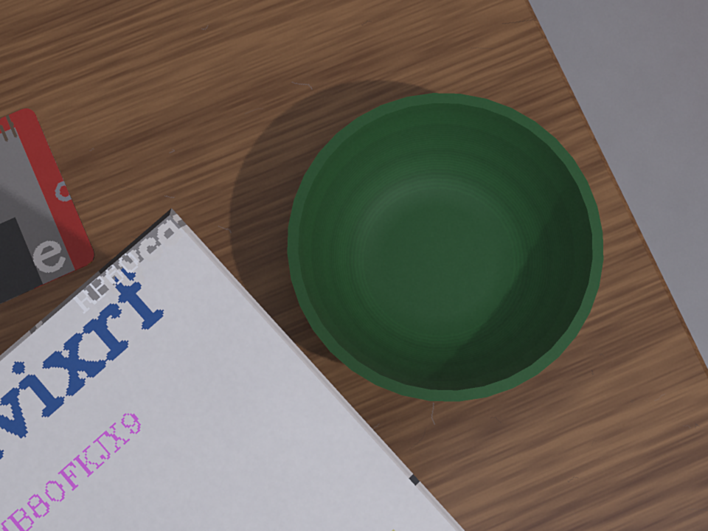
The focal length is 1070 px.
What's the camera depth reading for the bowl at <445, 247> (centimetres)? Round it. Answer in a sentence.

The bowl at <445, 247> lies at roughly 32 cm from the camera.

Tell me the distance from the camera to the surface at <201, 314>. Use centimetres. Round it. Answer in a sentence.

The surface at <201, 314> is at a depth of 13 cm.

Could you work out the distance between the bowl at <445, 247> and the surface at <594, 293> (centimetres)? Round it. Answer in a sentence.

The segment joining the bowl at <445, 247> and the surface at <594, 293> has a length of 5 cm.

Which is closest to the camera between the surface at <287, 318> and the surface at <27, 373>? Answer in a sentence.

Weighing the surface at <287, 318> against the surface at <27, 373> for camera distance, the nearer is the surface at <27, 373>.

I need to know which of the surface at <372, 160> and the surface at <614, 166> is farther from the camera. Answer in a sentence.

Of the surface at <372, 160> and the surface at <614, 166>, the one sitting further away is the surface at <614, 166>.

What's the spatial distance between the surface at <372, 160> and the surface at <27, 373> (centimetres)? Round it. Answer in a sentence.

The distance from the surface at <372, 160> to the surface at <27, 373> is 19 cm.

